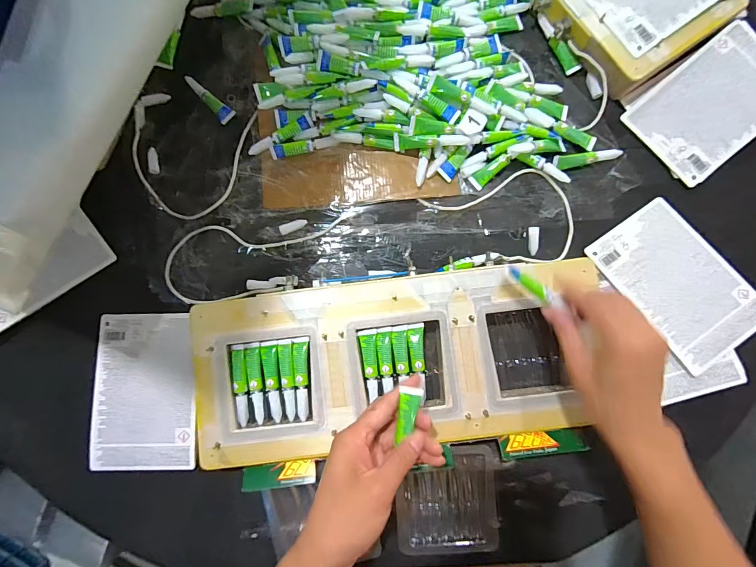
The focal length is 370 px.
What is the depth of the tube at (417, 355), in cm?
38.7
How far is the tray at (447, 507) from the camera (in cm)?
39.4
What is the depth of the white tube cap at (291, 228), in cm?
42.9
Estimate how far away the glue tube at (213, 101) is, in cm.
44.7
